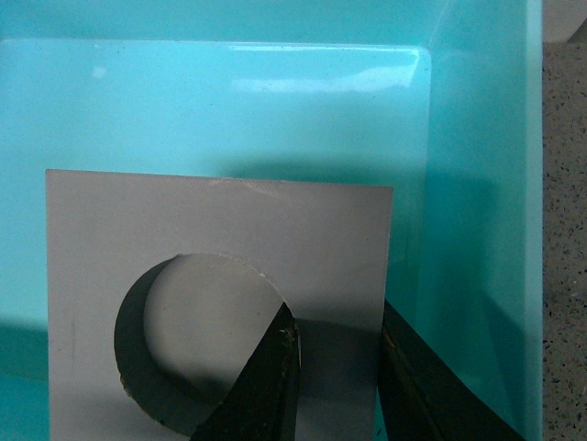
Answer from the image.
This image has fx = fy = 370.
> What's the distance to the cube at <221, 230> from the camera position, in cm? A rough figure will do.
9
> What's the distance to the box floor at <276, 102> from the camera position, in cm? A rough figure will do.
22
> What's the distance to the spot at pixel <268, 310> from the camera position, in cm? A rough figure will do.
10
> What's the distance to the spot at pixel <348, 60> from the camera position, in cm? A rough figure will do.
22
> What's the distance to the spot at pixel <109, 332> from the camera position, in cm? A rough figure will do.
9
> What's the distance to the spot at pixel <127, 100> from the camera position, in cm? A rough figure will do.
23
